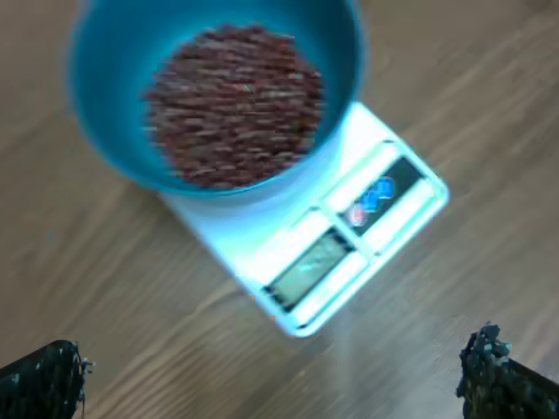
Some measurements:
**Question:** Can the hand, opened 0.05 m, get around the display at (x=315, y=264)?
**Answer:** Yes.

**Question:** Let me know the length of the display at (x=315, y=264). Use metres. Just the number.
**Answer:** 0.062

